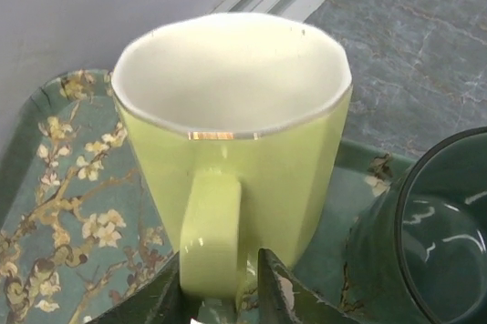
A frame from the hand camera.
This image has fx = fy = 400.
Query: Pulled directly away from the camera, would the green mug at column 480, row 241 lead the way ahead of the handle?
[A] no
[B] yes
Result: B
Query: To get the handle sharp after focusing on the green mug, would the focus have to move farther out?
[A] yes
[B] no
Result: B
Query: Pushing the green mug over toward the handle: right or left, camera view?
[A] right
[B] left
Result: B
Query: Looking at this photo directly, which side of the picture is the green mug on, right or left?
[A] left
[B] right
Result: B
